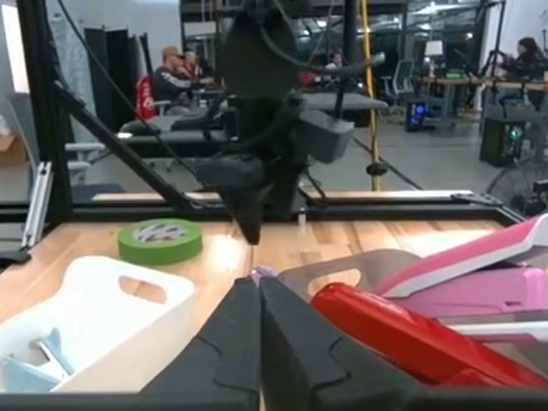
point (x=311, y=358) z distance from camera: 0.07 metres
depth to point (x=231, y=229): 0.73 metres
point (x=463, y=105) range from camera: 5.48 metres
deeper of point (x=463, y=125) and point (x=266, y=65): point (x=463, y=125)
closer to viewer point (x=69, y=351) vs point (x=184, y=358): point (x=184, y=358)
